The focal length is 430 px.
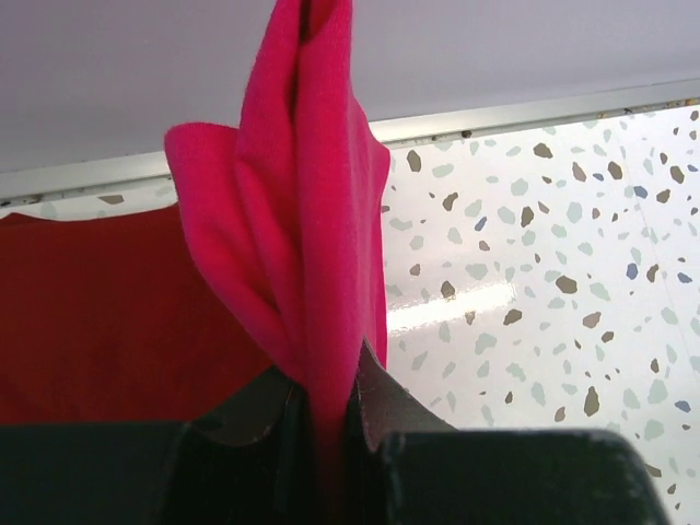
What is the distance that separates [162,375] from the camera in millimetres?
293

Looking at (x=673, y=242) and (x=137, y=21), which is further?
(x=673, y=242)

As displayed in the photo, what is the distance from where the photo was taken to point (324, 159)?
95mm

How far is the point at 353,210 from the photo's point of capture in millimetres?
97

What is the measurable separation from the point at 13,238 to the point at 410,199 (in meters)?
0.299

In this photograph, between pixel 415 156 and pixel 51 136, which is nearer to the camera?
pixel 51 136

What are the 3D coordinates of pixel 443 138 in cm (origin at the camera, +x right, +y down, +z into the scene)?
(7.8, -11.5, 38.5)

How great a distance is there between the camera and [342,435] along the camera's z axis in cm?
8.8

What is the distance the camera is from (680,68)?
1.363ft

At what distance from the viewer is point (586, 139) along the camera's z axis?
1.349 ft

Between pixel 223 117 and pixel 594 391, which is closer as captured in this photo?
pixel 223 117

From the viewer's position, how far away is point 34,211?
31.5cm

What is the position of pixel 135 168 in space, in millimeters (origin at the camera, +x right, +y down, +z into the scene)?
(-175, -76, 333)

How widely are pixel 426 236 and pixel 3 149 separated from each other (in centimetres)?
31.3

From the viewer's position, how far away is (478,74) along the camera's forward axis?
335 mm

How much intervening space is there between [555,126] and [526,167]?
57 mm

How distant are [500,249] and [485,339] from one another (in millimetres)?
80

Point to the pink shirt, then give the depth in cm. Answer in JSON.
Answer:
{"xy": [306, 219], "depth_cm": 9.5}

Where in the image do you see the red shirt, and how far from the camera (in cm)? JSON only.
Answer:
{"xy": [109, 317], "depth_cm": 29.6}
